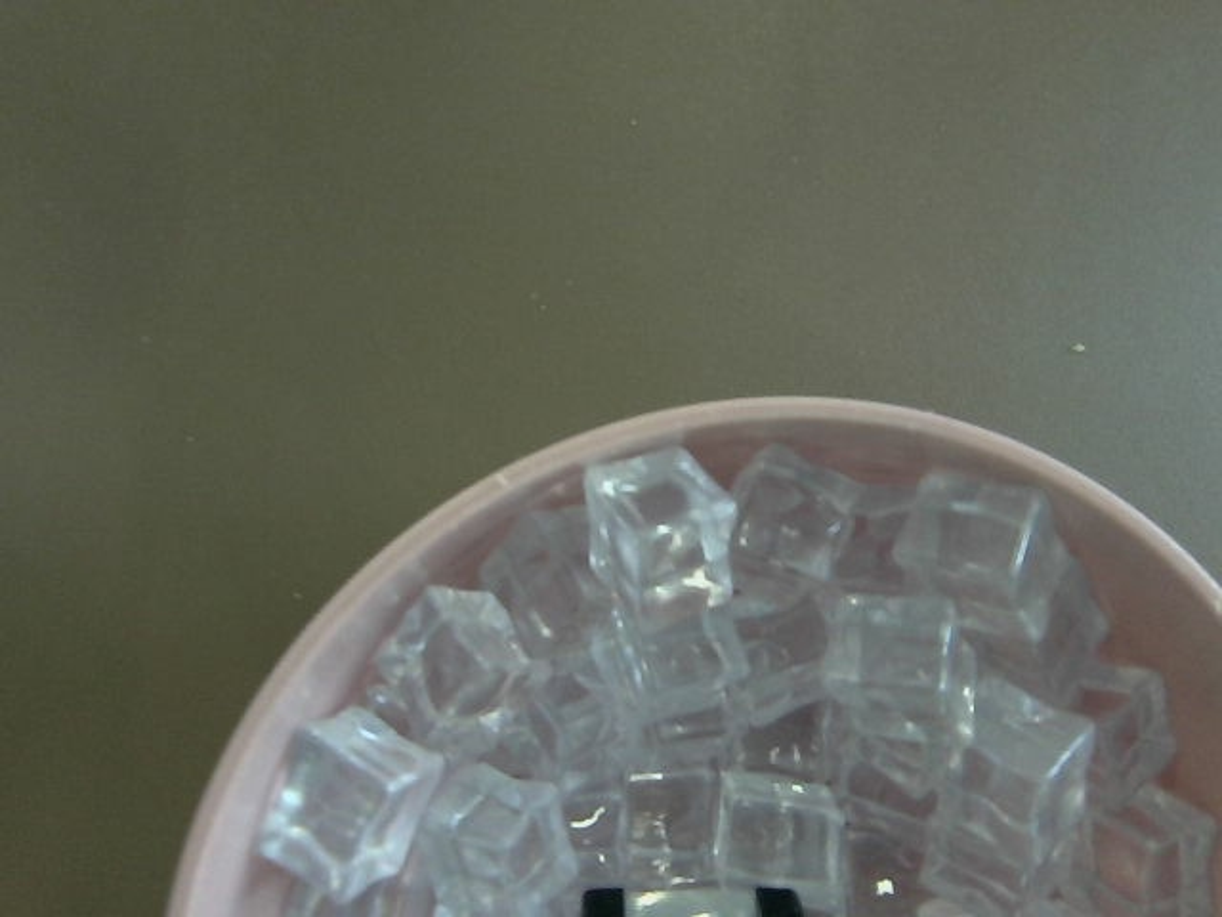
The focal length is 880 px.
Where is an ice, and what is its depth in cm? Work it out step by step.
Location: (346, 812)
Edges: (285, 778), (415, 833)
Span in the image = √((415 - 285)² + (833 - 778)²) = 141 px
True span ≈ 2.6 cm
Depth = focal length × true span / span in the image = 880 × 2.6 / 141 = 16.2 cm
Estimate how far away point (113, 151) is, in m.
0.225
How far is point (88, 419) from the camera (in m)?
0.225
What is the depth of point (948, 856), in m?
0.183
